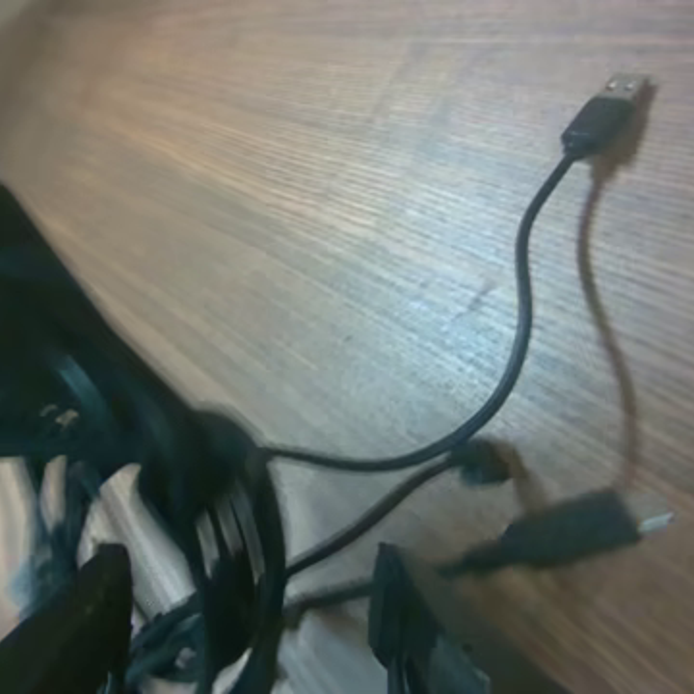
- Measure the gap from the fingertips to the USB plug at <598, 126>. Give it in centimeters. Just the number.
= 18.5
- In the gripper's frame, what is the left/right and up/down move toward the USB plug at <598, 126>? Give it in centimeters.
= right 10.8, up 5.3
